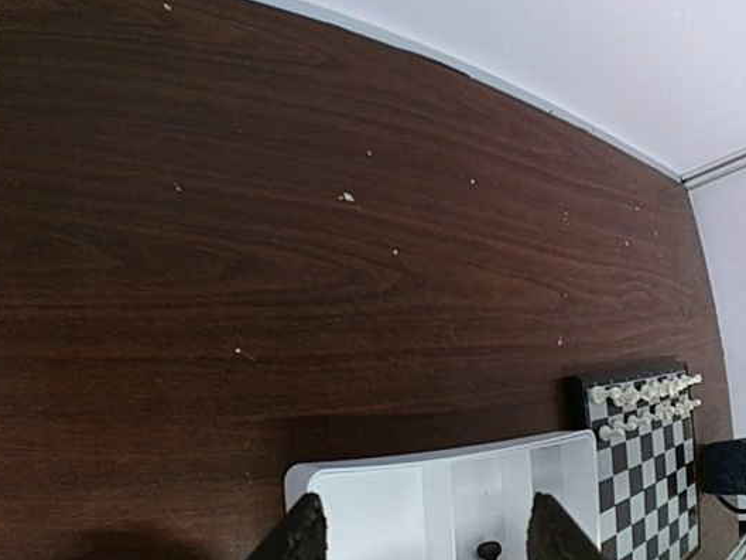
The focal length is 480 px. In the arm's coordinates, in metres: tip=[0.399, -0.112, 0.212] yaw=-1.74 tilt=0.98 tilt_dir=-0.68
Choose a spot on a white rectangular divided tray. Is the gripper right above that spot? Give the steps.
White rectangular divided tray: pixel (409, 518)
Where the gripper would land: (225, 466)
Error right in the image ≈ 0.131 m
Error up in the image ≈ -0.032 m
Image right, in the arm's axes = (cos(yaw), sin(yaw)) = (cos(-1.74), sin(-1.74)) = (-0.168, -0.986)
Image up, in the arm's axes = (-sin(yaw), cos(yaw)) = (0.986, -0.168)
Move = error right × image right + error up × image up = 0.131 × (-0.168, -0.986) + (-0.032) × (0.986, -0.168) = (-0.054, -0.124) m
Goal = tip + move = (0.399, -0.112) + (-0.054, -0.124) = (0.345, -0.236) m
Distance to move = √((-0.054)² + (-0.124)²) = 0.135 m
Lined up (within 0.02 m)? 0.135 ≥ 0.02, so no
